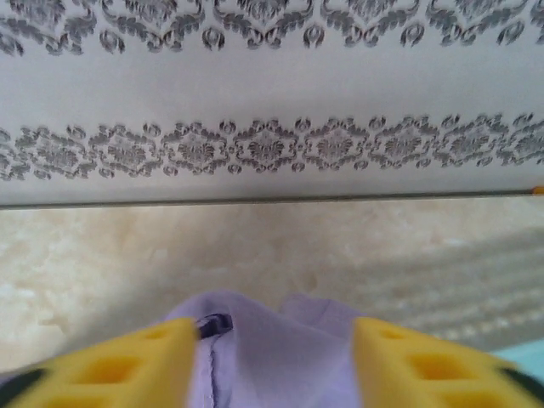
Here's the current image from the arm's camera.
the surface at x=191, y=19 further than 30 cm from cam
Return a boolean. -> False
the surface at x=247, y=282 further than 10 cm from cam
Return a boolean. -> True
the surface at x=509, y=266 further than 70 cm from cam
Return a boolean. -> False
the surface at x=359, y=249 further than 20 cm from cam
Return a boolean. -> True
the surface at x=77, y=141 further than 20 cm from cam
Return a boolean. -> True
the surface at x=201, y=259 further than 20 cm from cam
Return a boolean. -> True
